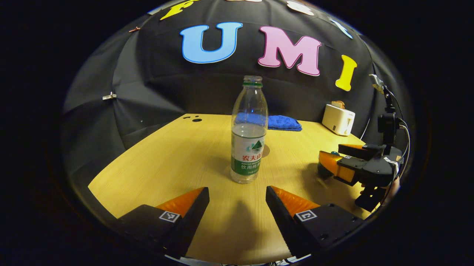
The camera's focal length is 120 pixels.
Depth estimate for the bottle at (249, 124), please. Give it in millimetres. 173 millimetres.
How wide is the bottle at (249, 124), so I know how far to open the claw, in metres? 0.057 metres.
